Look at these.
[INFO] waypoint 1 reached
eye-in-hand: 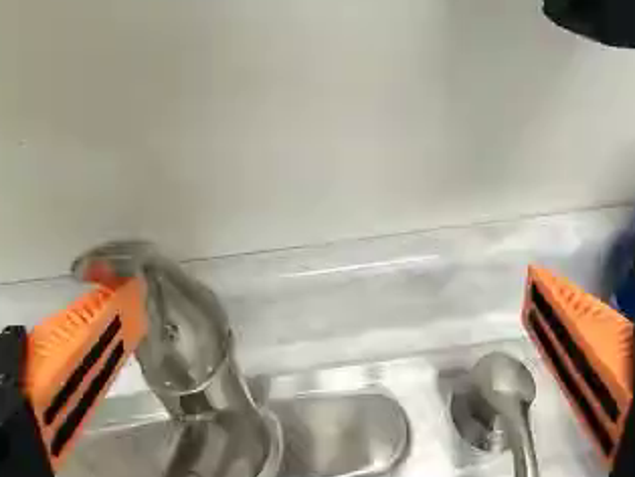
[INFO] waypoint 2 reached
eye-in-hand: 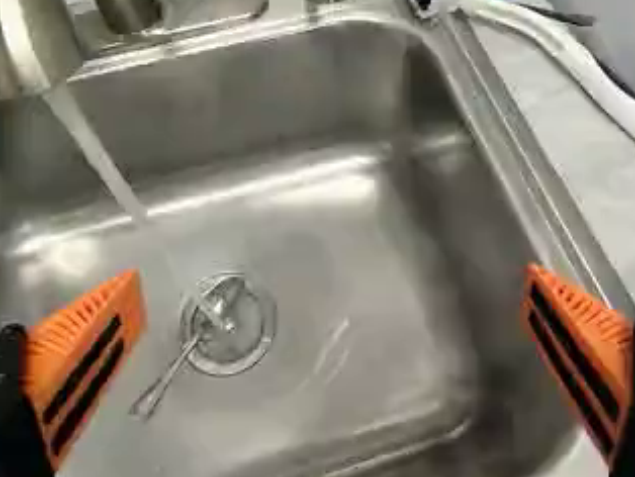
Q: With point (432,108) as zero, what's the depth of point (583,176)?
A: -8.5 centimetres.
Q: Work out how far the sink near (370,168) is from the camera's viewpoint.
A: 60.3 centimetres.
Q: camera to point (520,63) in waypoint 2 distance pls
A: 42.1 centimetres.
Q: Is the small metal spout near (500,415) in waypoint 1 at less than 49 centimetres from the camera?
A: Yes.
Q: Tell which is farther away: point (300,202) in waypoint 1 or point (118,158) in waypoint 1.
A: Point (300,202) in waypoint 1.
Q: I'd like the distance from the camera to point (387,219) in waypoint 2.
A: 58.8 centimetres.
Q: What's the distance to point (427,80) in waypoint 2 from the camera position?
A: 45.1 centimetres.
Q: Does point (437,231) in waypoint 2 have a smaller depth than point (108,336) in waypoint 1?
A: No.
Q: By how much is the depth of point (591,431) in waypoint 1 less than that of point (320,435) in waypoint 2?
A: 37.7 centimetres.
